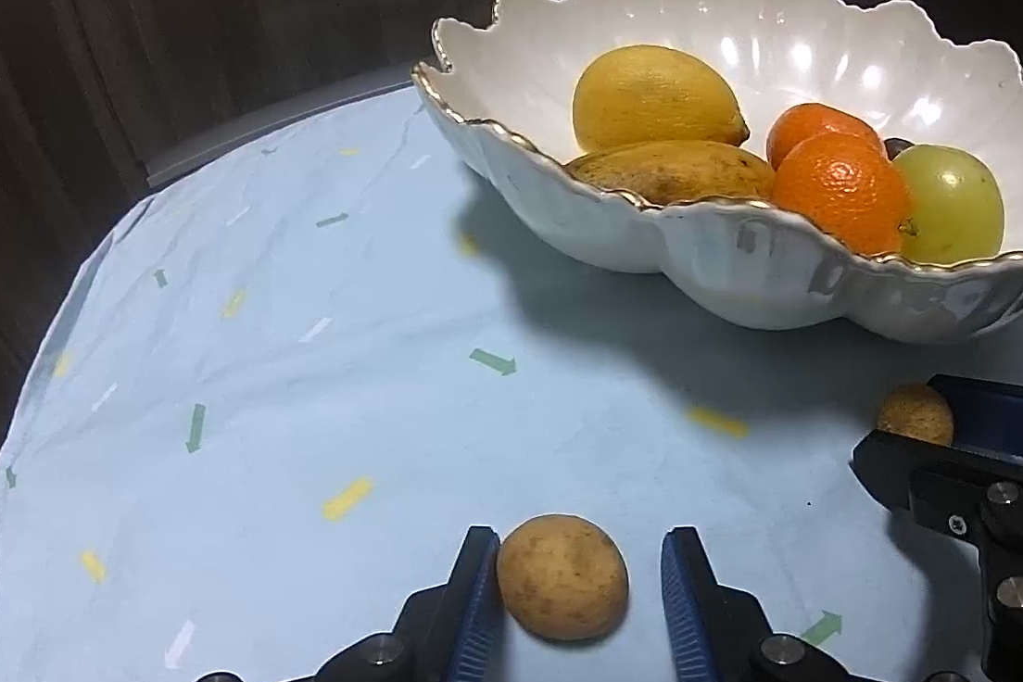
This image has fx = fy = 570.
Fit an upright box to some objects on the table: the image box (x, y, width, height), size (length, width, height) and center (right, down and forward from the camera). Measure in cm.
- brown potato: [497, 514, 131, 126], [2.5, 2.2, 2.0], [1.0, 4.9, 10.7] cm

